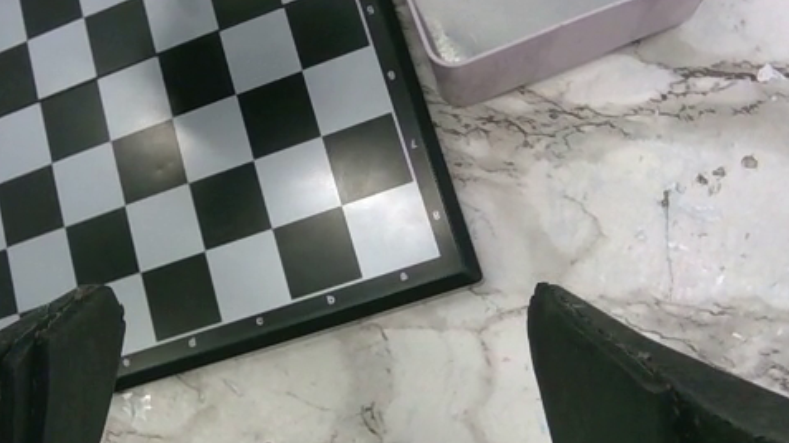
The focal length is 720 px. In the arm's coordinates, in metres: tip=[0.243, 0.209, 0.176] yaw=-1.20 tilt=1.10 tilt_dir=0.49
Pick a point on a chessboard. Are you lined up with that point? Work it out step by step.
Chessboard: pixel (149, 139)
Spot straight below the gripper: (420, 335)
Offset right in the picture ≈ -0.118 m
Offset up in the picture ≈ 0.088 m
Picture right, in the arm's axes = (cos(yaw), sin(yaw)) = (cos(-1.20), sin(-1.20)) = (0.362, -0.932)
Picture up, in the arm's axes = (-sin(yaw), cos(yaw)) = (0.932, 0.362)
Move = offset right · picture right + offset up · picture up = -0.118 · (0.362, -0.932) + 0.088 · (0.932, 0.362) = (0.039, 0.142) m
Target = tip + move = (0.243, 0.209) + (0.039, 0.142) = (0.282, 0.351) m
Distance to move = √(0.039² + 0.142²) = 0.147 m
Lined up (within 0.02 m)? 0.147 ≥ 0.02, so no
